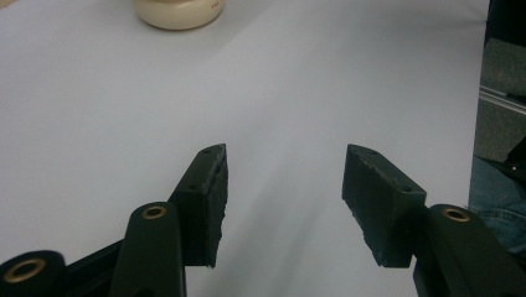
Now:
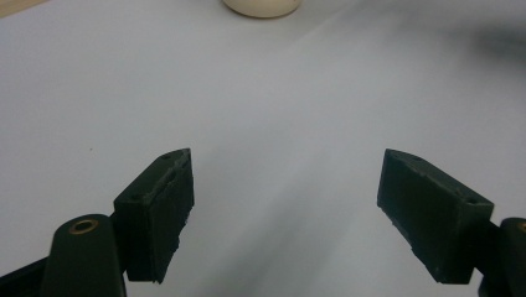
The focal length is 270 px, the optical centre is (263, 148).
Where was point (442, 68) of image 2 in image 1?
[369, 57]
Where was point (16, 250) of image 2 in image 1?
out of view
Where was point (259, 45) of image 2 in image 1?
[183, 59]
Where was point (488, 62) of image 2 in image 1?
[412, 44]
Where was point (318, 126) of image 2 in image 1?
[248, 139]
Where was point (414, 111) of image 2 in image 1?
[345, 107]
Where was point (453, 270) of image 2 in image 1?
on the gripper
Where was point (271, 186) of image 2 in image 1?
hidden
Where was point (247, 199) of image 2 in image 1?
hidden
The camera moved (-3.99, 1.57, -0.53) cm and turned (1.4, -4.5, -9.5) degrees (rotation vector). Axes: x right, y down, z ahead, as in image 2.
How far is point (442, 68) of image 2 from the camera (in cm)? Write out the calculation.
Match in image 1: (369, 57)
Lens distortion: small
Without the rotation = (369, 57) rotated by (-1.4, 4.5, 9.5) degrees = (407, 82)
Parallax in x = 407 − 442 = -35 px
Pixels from centre = 407 − 263 = 144 px
Depth = (focal length × move right − pixels from centre × move ahead) ÷ parallax = (270 × (-3.99) − 144 × (-0.53)) ÷ (-35) = (-1077.3 − (-76.32)) ÷ (-35) = -1000.98 ÷ (-35) = 28.6 cm
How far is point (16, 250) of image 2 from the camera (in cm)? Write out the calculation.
Match in image 1: out of view, so can't triangulate
Depth by eye ≈ 15.8 cm
